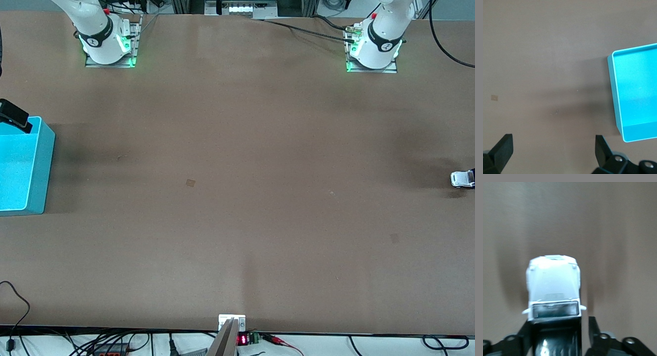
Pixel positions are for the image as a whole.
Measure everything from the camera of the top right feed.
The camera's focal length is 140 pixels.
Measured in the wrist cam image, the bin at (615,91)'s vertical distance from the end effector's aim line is 0.9 cm up.
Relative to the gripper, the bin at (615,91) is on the right.
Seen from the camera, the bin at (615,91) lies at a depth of 49.2 cm.
